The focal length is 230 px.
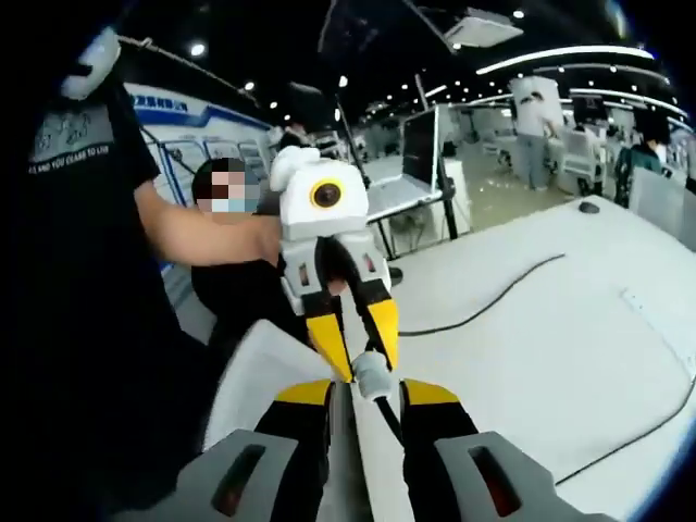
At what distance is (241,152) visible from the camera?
2561mm

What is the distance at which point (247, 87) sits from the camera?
2.382 metres

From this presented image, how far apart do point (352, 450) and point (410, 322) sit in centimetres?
26.0

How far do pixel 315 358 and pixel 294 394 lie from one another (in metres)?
0.315

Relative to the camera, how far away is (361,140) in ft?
13.950

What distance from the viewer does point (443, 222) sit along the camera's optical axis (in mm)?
2041

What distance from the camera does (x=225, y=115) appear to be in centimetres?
214.7

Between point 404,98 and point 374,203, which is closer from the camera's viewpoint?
point 374,203

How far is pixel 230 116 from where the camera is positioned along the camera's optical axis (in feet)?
7.365

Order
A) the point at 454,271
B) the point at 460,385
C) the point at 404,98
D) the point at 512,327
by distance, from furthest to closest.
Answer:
the point at 404,98 → the point at 454,271 → the point at 512,327 → the point at 460,385

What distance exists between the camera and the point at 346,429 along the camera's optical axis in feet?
0.982

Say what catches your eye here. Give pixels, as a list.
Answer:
- black cable [386,418]

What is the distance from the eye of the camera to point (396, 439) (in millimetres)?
247

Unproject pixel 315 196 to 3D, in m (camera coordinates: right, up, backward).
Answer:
(-0.033, 0.057, -0.169)

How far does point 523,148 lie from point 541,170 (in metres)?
0.415

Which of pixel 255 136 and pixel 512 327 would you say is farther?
pixel 255 136

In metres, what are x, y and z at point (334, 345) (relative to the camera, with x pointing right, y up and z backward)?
(-0.017, -0.050, -0.148)

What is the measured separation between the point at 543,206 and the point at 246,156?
13.181 ft
